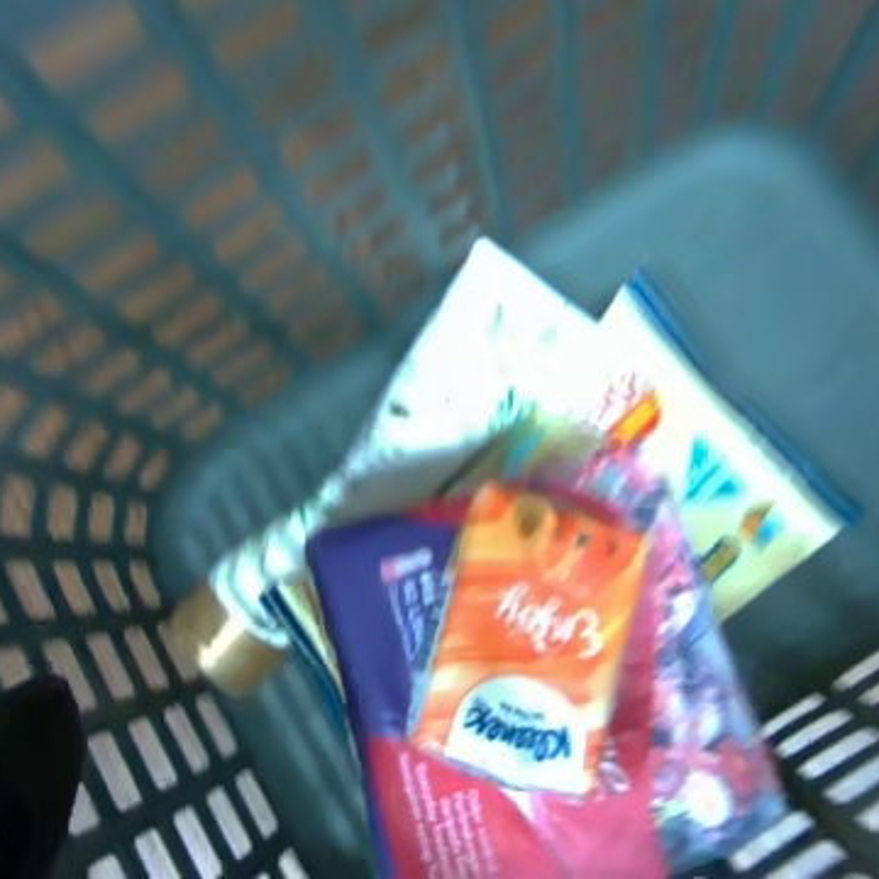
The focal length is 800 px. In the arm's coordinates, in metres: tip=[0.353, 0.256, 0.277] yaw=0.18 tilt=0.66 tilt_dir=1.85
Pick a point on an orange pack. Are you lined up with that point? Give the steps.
Orange pack: pixel (538, 621)
Going straight down, the gripper lands at: (509, 656)
Gap right in the picture ≈ 0.008 m
Gap up in the picture ≈ 0.010 m
Picture right, in the arm's axes = (cos(yaw), sin(yaw)) = (cos(0.18), sin(0.18)) = (0.984, 0.179)
Picture up, in the arm's axes = (-sin(yaw), cos(yaw)) = (-0.179, 0.984)
Move = gap right · picture right + gap up · picture up = 0.008 · (0.984, 0.179) + 0.010 · (-0.179, 0.984) = (0.006, 0.011) m
New position = tip + move = (0.353, 0.256) + (0.006, 0.011) = (0.359, 0.267) m
Distance to move = √(0.006² + 0.011²) = 0.013 m
Lined up (within 0.02 m)? 0.013 < 0.02, so yes
